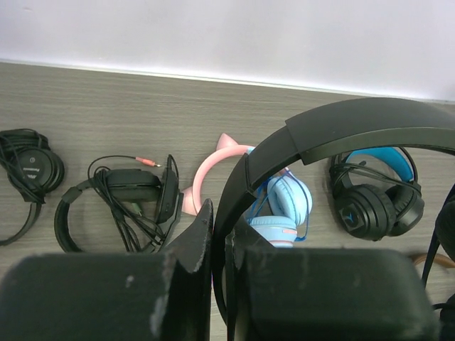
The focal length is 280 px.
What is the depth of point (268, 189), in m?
0.49
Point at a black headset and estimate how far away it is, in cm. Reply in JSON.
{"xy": [119, 186], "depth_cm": 40.4}
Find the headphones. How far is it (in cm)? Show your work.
Location: (35, 170)
Edge pixels: (32, 130), (32, 226)
Span in pixels = 226 - 130 = 96 px
Physical span ~ 14.3 cm
Distance = focal length * physical span / span in pixels = 280 * 14.3 / 96 = 41.7 cm
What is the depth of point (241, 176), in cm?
9.8
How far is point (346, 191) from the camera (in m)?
0.50
